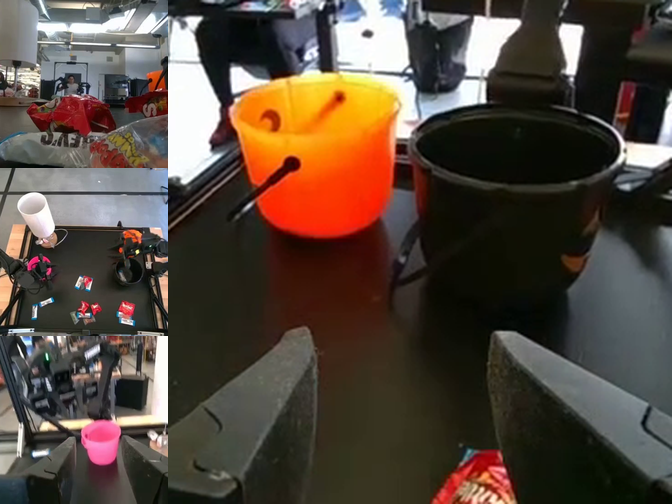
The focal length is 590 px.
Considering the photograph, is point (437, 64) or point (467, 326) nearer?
point (467, 326)

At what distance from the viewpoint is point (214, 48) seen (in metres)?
2.587

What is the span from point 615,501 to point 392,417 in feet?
1.269

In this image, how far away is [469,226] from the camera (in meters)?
0.471

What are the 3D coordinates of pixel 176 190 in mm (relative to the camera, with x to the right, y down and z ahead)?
(-293, -75, 674)

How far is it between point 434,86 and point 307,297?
2.645m

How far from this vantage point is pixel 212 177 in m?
0.726

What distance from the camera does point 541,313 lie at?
538 millimetres

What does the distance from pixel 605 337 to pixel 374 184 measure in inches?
10.21

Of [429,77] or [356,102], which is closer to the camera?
[356,102]

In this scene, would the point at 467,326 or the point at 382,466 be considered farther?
the point at 467,326

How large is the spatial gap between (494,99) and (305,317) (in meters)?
0.309

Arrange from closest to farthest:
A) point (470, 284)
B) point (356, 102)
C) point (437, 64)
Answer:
1. point (470, 284)
2. point (356, 102)
3. point (437, 64)

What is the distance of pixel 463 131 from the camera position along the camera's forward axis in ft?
1.894

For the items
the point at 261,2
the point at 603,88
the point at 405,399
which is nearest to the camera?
the point at 405,399

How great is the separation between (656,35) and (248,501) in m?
1.062

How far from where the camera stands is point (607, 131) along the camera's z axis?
1.727 feet

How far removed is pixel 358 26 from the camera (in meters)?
2.672

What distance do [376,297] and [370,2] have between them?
2.477 meters

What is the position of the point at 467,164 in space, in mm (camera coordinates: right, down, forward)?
(44, -86, 593)

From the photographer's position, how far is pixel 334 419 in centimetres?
43.5

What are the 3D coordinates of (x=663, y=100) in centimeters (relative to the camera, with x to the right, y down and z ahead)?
(58.2, -36.6, 152.9)

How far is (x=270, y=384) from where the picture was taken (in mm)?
80
